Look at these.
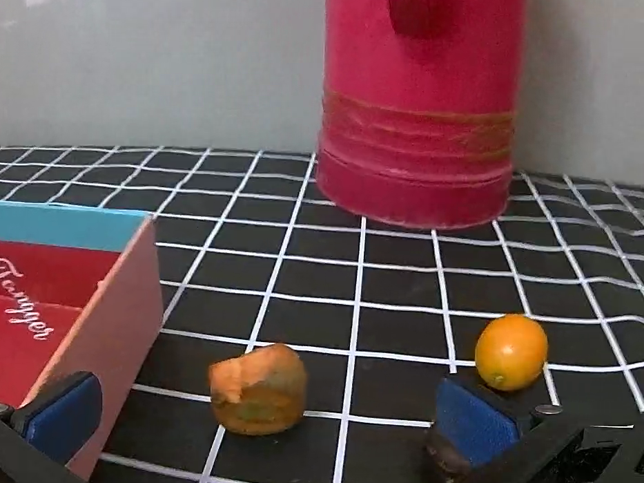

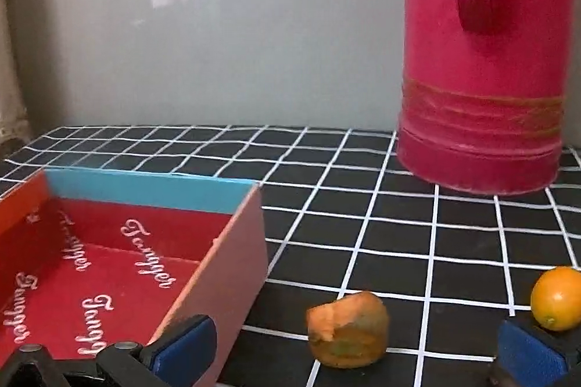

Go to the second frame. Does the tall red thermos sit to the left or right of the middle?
right

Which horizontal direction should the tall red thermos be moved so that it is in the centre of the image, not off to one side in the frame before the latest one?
left

